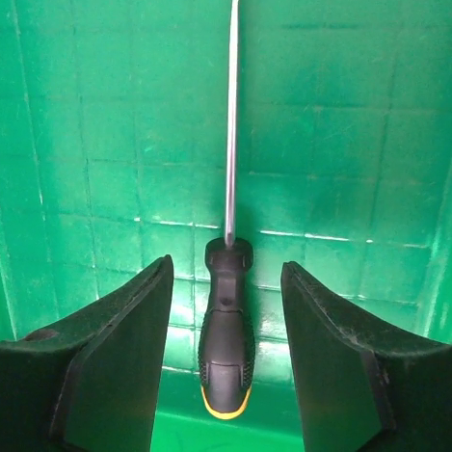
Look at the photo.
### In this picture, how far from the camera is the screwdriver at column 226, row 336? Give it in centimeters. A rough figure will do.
Roughly 16 centimetres from the viewpoint.

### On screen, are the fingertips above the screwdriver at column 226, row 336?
Yes.

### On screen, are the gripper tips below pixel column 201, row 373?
No.

